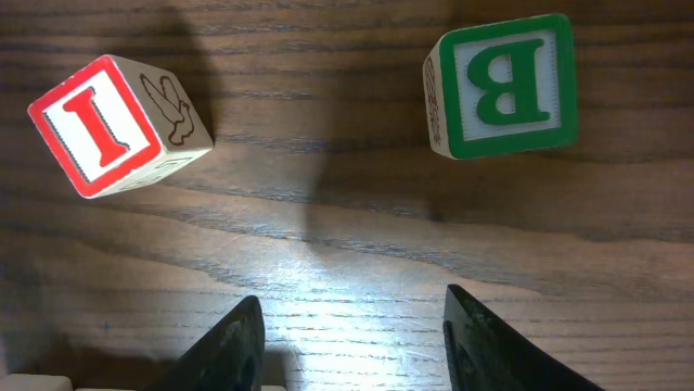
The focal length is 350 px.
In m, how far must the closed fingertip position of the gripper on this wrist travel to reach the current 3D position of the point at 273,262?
0.04

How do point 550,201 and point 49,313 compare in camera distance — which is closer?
point 550,201

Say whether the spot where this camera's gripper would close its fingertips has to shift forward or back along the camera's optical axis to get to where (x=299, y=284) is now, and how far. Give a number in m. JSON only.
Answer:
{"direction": "forward", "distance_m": 0.034}

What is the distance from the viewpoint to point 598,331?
122 millimetres

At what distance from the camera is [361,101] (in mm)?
116

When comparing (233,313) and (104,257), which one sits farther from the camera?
(104,257)

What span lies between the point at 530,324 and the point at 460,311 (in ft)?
0.20

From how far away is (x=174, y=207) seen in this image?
0.420 feet

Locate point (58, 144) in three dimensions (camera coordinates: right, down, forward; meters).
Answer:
(-0.078, -0.013, 0.096)

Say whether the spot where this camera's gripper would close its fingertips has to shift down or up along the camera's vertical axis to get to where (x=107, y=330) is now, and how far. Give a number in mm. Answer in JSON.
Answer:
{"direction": "down", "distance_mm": 20}

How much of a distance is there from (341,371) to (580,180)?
0.355 ft

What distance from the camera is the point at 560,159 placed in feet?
0.37

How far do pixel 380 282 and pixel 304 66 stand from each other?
79 mm

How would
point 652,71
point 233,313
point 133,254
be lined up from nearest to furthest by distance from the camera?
point 233,313, point 652,71, point 133,254

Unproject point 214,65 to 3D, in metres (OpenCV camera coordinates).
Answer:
(-0.044, -0.043, 0.118)

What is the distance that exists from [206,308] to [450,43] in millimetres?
122

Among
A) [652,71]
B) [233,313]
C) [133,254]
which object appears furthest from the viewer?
[133,254]

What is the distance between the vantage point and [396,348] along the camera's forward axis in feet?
0.42

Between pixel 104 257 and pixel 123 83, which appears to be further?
pixel 104 257

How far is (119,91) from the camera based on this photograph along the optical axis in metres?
0.09

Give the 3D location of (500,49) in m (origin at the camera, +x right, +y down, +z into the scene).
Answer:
(0.037, -0.034, 0.082)

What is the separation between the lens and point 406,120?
116 mm

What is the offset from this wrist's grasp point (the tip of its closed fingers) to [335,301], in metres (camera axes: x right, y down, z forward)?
(-0.003, 0.004, 0.034)

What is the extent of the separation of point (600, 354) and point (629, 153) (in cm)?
7.1

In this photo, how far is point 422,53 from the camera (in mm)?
112

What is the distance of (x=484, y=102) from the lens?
84 mm

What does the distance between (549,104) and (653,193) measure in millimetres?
63
